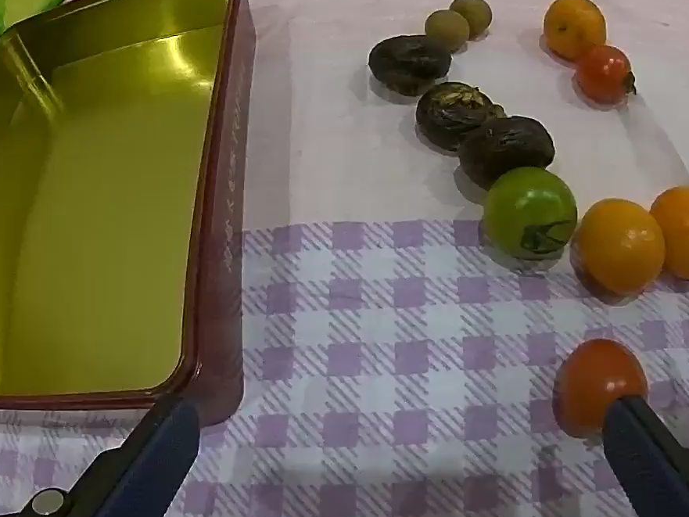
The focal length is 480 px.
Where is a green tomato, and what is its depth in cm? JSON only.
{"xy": [531, 209], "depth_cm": 17.5}
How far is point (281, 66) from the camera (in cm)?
24.9
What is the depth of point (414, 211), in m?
0.21
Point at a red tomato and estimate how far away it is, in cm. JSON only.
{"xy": [605, 78], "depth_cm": 22.7}
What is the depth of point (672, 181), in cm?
21.6
